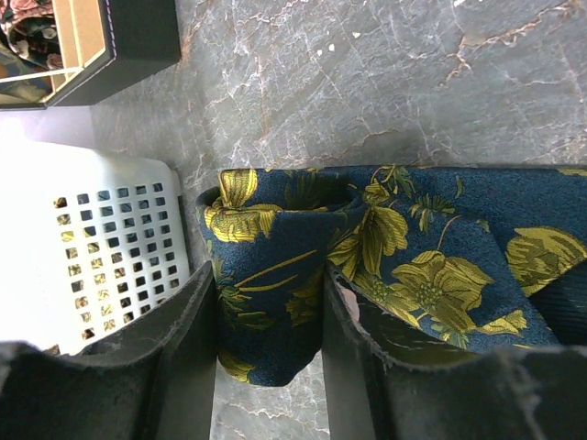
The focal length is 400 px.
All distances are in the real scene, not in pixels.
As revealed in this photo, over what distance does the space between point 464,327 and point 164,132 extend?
261 millimetres

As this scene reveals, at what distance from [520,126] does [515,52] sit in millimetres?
21

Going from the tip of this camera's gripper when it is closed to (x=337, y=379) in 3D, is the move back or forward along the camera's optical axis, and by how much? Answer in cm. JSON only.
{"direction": "back", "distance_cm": 5.2}

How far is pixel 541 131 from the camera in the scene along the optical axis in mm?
115

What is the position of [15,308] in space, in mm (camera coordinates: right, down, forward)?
(-358, 114, 488)

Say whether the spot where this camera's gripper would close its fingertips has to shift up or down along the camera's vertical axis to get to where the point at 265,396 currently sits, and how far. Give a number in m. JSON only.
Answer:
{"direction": "down", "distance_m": 0.100}

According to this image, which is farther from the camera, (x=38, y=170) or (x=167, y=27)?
(x=167, y=27)

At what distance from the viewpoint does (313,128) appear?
0.184 metres

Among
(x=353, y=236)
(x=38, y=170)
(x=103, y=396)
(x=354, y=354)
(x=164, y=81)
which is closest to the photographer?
(x=103, y=396)

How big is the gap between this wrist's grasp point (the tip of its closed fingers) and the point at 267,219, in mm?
45

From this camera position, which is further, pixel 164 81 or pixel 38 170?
pixel 164 81

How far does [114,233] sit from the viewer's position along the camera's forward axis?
0.254 metres

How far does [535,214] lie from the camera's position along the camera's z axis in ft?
0.363

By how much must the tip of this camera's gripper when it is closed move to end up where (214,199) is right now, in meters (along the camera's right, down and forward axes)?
(-0.017, -0.026, -0.018)

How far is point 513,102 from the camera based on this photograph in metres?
0.119

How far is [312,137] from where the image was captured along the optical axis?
185mm

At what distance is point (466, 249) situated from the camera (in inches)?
4.72

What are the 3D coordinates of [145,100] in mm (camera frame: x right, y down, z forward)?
(-125, -101, 327)

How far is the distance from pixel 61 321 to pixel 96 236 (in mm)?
54

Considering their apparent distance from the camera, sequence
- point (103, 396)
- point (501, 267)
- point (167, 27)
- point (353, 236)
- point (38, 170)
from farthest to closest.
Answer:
point (167, 27), point (38, 170), point (353, 236), point (501, 267), point (103, 396)

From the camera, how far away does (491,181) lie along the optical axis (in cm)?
12.0

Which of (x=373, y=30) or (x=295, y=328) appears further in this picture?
(x=373, y=30)

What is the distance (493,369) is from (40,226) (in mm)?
243

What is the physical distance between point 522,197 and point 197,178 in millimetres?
216

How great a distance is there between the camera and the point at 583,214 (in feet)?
0.334

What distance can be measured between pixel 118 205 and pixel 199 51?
4.43 inches

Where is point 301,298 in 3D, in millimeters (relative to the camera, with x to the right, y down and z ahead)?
(2, 23, 118)
